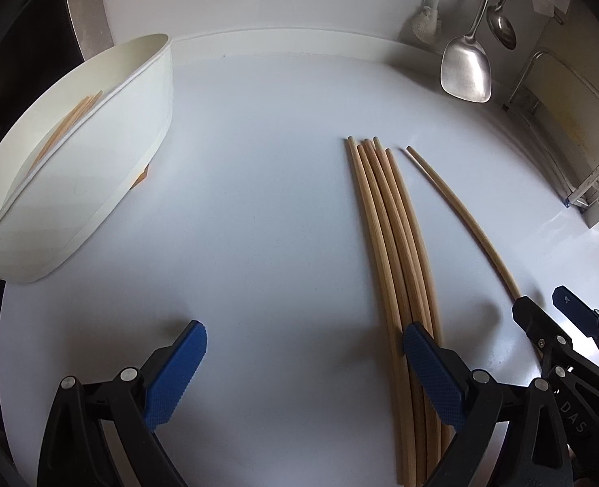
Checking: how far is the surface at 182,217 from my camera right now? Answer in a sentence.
Measured from the camera, the surface at 182,217 is 143 mm away.
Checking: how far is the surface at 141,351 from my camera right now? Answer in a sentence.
Measured from the camera, the surface at 141,351 is 105 mm away.
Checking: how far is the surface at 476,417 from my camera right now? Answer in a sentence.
Measured from the camera, the surface at 476,417 is 43 mm away.
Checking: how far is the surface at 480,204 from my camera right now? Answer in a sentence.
Measured from the camera, the surface at 480,204 is 161 mm away.
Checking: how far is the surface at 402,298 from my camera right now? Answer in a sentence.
Measured from the camera, the surface at 402,298 is 120 mm away.
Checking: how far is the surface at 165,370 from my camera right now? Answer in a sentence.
Measured from the camera, the surface at 165,370 is 70 mm away.
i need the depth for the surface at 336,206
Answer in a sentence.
The distance between the lens and the surface at 336,206 is 151 mm.
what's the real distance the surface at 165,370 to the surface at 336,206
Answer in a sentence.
In the real scene, the surface at 165,370 and the surface at 336,206 are separated by 126 mm, point to point.
